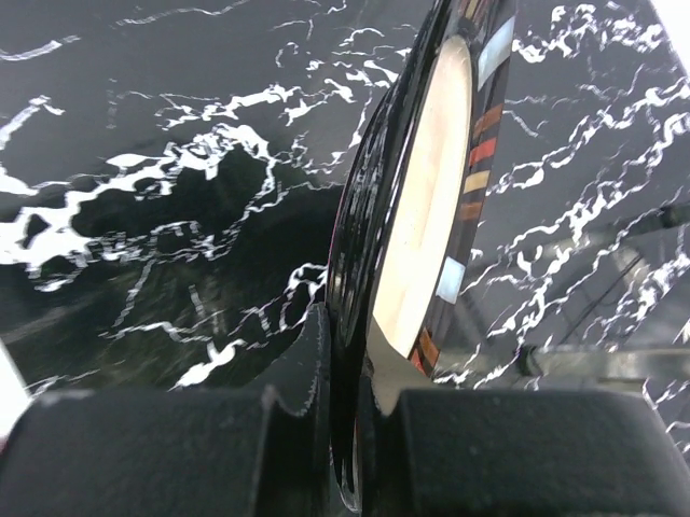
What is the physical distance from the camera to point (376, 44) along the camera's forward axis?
305 mm

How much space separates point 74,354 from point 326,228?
0.475 ft

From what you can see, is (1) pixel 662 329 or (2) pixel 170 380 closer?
(2) pixel 170 380

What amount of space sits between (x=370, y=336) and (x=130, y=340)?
146mm

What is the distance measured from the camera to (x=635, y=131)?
1.418ft

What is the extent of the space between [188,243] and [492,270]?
0.688ft

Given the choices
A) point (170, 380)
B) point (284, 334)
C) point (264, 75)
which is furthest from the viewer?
point (264, 75)

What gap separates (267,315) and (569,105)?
1.136 ft

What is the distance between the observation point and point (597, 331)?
0.347 m

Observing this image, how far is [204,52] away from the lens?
0.248 metres

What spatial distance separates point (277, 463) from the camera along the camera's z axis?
0.166ft

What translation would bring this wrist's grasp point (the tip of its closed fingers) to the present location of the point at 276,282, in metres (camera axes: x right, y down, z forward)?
(-0.039, -0.008, 0.090)

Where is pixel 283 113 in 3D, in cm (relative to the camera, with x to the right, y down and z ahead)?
(-4.1, -9.3, 26.2)

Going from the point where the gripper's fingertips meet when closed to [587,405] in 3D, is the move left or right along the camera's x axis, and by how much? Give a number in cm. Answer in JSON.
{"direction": "right", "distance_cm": 2.0}

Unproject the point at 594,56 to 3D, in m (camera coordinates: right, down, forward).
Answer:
(0.251, -0.212, 0.427)

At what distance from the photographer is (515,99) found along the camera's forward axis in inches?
14.19

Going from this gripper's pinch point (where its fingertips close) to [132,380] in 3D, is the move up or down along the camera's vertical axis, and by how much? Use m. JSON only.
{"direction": "down", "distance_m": 0.037}

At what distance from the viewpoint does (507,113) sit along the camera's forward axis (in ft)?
1.154

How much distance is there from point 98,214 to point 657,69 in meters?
0.582

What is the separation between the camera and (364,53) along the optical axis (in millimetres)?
299

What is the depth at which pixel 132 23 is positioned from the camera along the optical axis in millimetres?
233

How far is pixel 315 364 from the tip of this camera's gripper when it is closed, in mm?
56

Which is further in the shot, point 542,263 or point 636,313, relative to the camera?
point 636,313

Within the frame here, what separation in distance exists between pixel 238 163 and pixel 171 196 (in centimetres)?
4.3

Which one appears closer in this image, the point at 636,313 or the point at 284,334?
the point at 284,334

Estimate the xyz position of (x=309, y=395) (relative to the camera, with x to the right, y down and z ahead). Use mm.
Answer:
(-7, 24, 76)

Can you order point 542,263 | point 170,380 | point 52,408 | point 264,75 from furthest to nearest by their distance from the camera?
1. point 542,263
2. point 264,75
3. point 170,380
4. point 52,408
